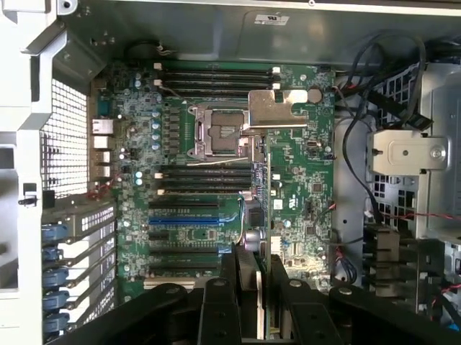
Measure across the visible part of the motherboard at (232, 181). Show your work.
Actual size ≈ 30.2 cm
Opposite edges: (93, 180), (332, 182)
Apparent size = √((332 - 93)² + (182 - 180)²) = 239 px
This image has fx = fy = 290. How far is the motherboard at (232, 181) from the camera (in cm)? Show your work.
Distance = focal length × actual size / apparent size = 290 × 30.2 / 239 = 36.6 cm
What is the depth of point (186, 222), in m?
0.369
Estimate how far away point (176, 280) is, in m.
0.363
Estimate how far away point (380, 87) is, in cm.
37.5
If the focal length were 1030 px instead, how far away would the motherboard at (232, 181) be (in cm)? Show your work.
Distance = focal length × actual size / apparent size = 1030 × 30.2 / 239 = 130.2 cm
